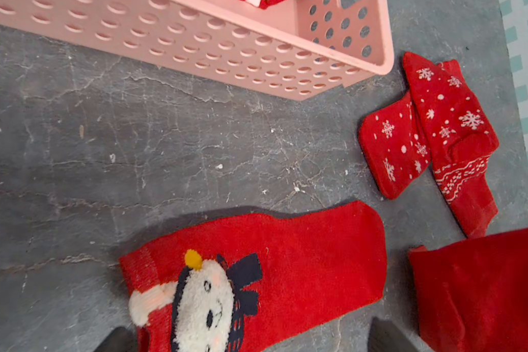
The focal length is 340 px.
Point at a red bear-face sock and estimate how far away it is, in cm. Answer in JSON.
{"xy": [264, 281], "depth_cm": 23.2}
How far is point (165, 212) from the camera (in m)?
0.212
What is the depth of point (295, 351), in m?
0.246
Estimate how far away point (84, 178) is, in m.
0.189
